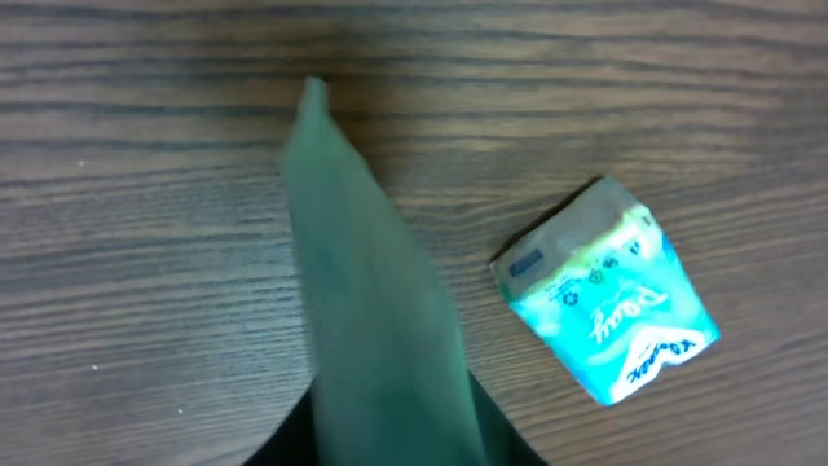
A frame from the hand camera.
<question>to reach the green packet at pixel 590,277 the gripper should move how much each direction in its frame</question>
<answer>The move is 5.7cm to the right, 0.2cm up and 4.4cm forward.</answer>
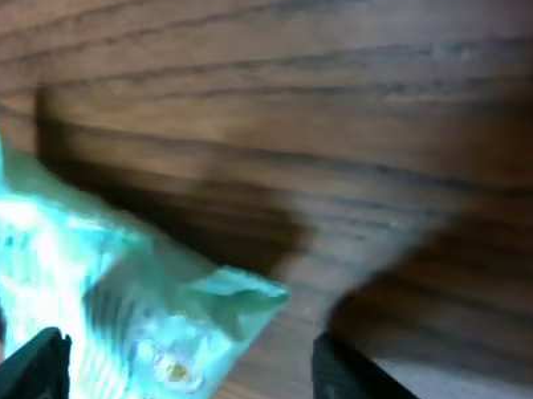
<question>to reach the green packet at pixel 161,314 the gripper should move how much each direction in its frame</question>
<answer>The move is 0.9cm to the left, 0.8cm up and 0.3cm forward.</answer>
